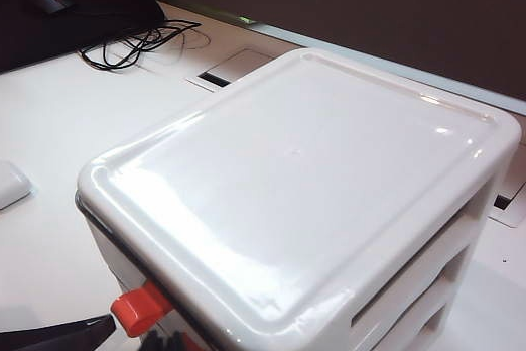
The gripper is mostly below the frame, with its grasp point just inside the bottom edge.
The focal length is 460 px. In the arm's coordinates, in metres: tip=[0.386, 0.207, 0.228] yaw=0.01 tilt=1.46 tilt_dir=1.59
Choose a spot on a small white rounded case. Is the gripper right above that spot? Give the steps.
Small white rounded case: pixel (1, 185)
Spot straight below the gripper: below the image
Error right in the image ~ -0.208 m
Error up in the image ~ 0.280 m
Image right, in the arm's axes = (cos(yaw), sin(yaw)) = (cos(0.01), sin(0.01)) = (1.000, 0.010)
Image up, in the arm's axes = (-sin(yaw), cos(yaw)) = (-0.010, 1.000)
Move = error right * image right + error up * image up = -0.208 * (1.000, 0.010) + 0.280 * (-0.010, 1.000) = (-0.211, 0.278) m
Target = tip + move = (0.386, 0.207) + (-0.211, 0.278) = (0.175, 0.485) m
Distance to move = sqrt((-0.211)**2 + 0.278**2) = 0.349 m
Lined up (within 0.02 m)? 0.349 >= 0.02, so no
